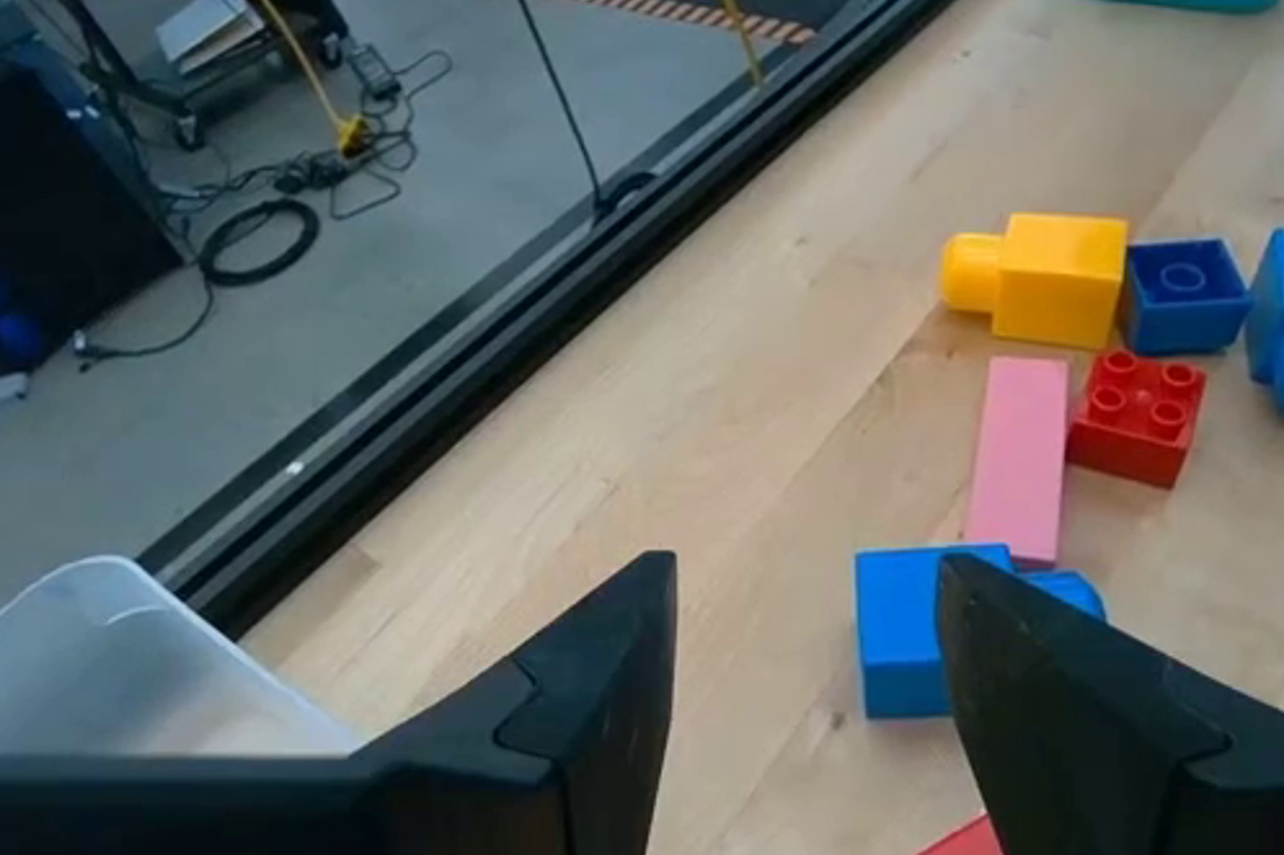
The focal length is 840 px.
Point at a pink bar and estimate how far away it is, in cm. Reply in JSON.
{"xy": [1021, 427], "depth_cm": 24.8}
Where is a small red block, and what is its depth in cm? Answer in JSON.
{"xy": [1143, 396], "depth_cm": 24.4}
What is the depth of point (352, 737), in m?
0.221
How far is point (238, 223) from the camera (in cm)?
208.6
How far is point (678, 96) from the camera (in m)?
2.157
